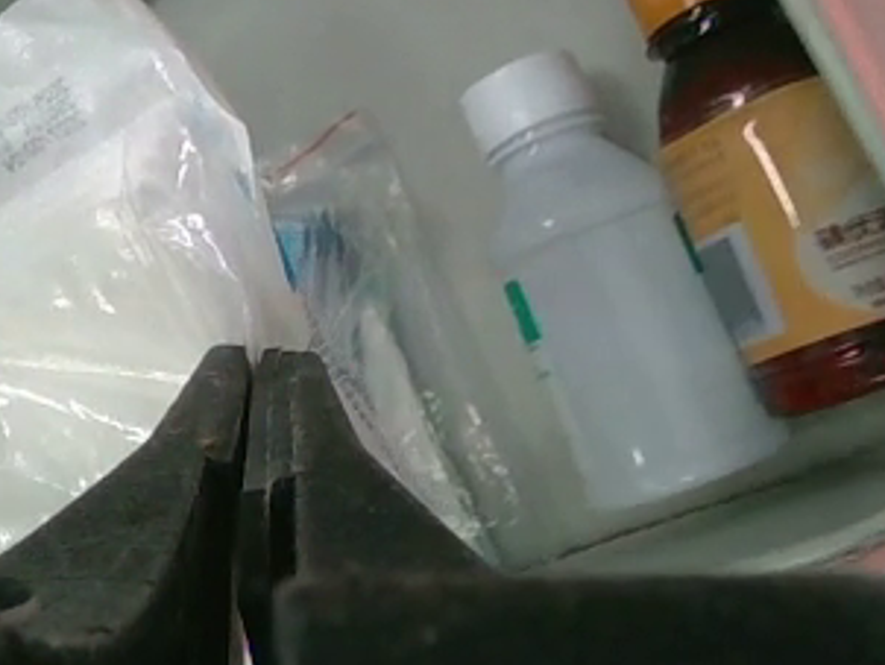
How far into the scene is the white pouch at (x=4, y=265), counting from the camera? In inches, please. 6.5
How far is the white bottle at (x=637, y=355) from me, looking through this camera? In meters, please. 0.239
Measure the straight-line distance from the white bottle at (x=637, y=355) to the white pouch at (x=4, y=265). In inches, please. 5.3
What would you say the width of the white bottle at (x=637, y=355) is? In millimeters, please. 39
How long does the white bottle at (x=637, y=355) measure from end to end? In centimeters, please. 9.8
